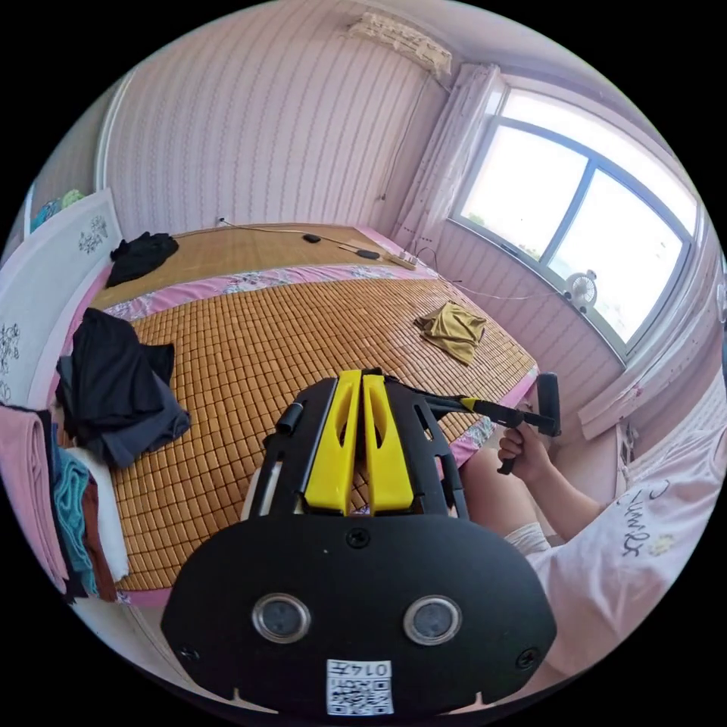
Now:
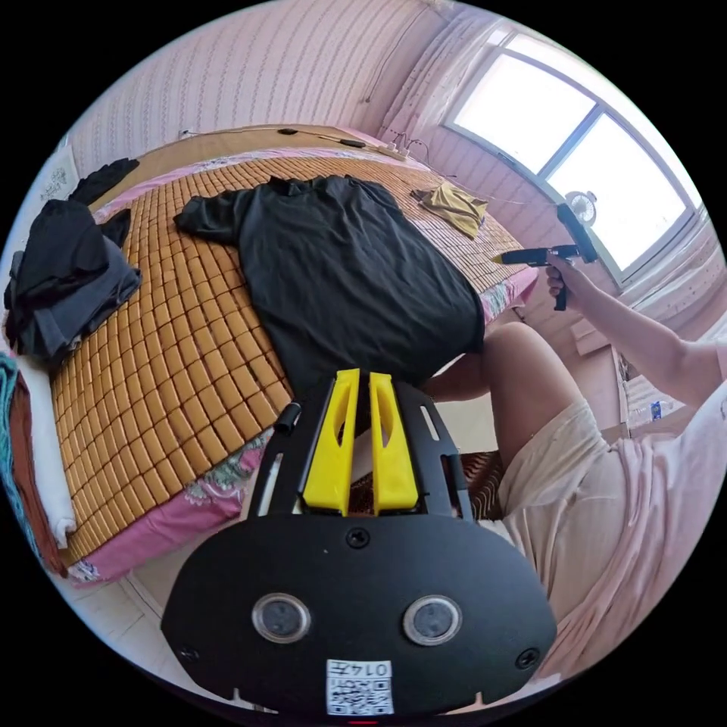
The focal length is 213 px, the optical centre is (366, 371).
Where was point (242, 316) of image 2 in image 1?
hidden
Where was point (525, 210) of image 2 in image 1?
[526, 305]
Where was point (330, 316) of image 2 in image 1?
hidden
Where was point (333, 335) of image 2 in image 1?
hidden
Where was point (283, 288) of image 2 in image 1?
hidden
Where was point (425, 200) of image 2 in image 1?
[427, 330]
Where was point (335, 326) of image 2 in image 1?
hidden
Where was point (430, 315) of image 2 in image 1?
hidden
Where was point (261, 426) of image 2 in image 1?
hidden
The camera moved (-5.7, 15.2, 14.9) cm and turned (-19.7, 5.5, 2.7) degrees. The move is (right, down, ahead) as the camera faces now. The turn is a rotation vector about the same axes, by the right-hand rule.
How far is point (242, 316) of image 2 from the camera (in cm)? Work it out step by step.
Same point in image 1: hidden, so can't triangulate
Depth by eye: about 25.0 cm
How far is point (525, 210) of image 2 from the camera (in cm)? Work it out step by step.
Same point in image 1: (526, 305)
Lens distortion: too large to triangulate
Depth by eye: about 103.9 cm
